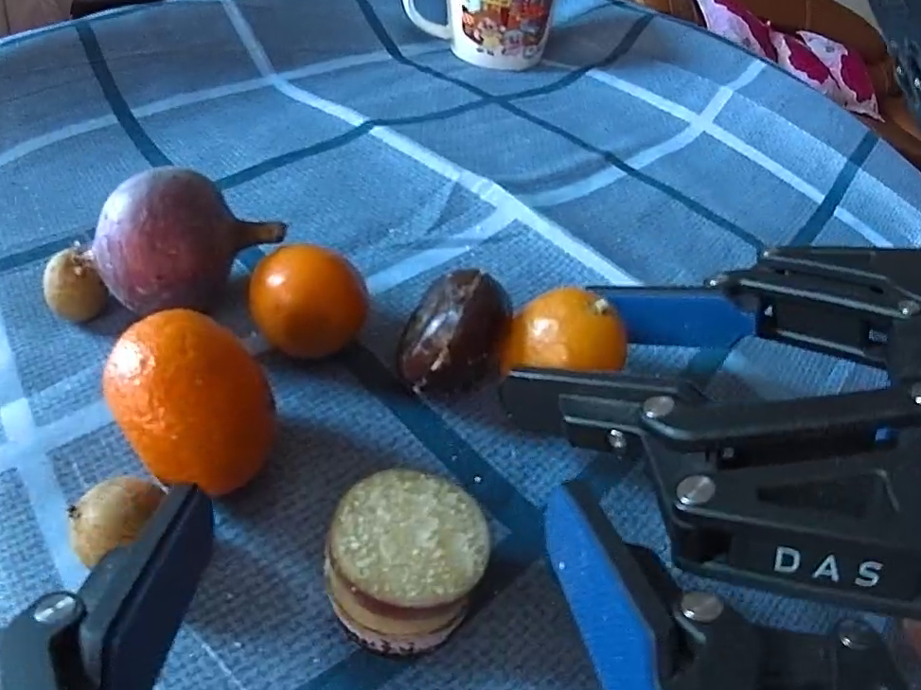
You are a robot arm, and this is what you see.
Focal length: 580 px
[request] Does a push to the right in the image carry the purple-red fruit near (166, 246) toward or away from the dark wrinkled fruit near (450, 340)?
A: away from
B: toward
[reply] B
[request] In a horizontally mirrored copy of this shot, the purple-red fruit near (166, 246) sits on which side of the dark wrinkled fruit near (450, 340), right or left?
A: right
B: left
[reply] A
